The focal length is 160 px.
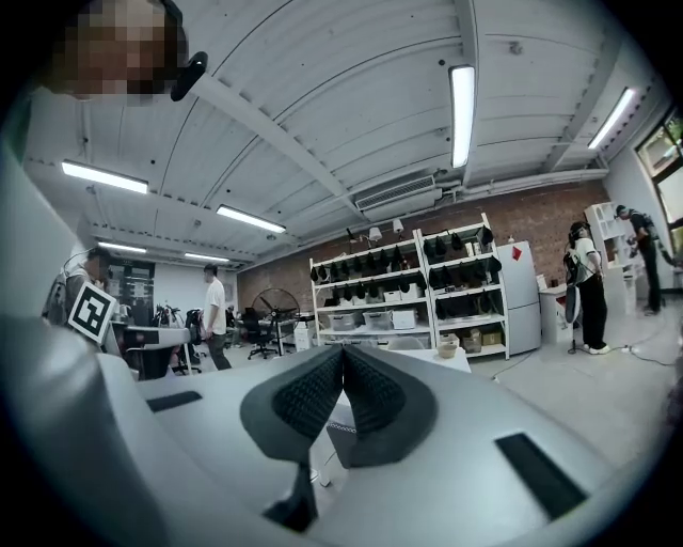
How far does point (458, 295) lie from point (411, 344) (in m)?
1.324

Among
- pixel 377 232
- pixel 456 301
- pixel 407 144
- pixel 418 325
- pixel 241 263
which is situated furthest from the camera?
pixel 241 263

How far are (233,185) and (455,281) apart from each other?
3865 mm

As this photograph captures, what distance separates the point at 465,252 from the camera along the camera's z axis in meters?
2.265

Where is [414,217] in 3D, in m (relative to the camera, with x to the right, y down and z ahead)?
(1.468, -1.054, 3.146)

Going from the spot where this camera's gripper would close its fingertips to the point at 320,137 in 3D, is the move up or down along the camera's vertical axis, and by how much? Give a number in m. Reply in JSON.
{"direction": "up", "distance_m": 1.659}

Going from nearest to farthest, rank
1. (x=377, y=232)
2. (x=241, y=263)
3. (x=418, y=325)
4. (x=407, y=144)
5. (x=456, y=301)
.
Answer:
(x=407, y=144)
(x=456, y=301)
(x=418, y=325)
(x=377, y=232)
(x=241, y=263)

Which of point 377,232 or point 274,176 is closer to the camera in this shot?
point 274,176

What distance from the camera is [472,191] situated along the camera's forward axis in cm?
223.1

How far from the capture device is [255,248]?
5070mm

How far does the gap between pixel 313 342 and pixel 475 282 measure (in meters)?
3.464

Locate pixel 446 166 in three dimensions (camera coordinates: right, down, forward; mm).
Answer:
(1698, -1688, 2164)

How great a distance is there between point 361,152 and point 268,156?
1.273 metres

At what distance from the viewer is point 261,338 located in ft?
11.878

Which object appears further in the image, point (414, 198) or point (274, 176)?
point (414, 198)

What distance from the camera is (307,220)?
149.94 inches

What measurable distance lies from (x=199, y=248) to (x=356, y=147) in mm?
5201

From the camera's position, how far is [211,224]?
3.147m

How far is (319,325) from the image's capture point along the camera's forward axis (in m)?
3.406

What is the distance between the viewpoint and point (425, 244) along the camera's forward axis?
7.500 ft

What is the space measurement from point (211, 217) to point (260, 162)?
1.973 meters

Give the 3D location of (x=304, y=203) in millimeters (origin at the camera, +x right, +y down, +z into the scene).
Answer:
(-791, -1297, 3089)

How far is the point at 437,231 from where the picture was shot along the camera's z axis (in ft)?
9.516

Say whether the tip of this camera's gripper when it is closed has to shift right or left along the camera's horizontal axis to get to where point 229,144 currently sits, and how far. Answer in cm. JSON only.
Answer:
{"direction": "left", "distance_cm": 141.0}

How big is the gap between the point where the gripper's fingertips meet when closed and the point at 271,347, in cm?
516.4

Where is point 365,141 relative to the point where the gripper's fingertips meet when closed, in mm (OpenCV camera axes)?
(286, -1700, 1686)

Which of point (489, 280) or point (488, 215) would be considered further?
point (488, 215)
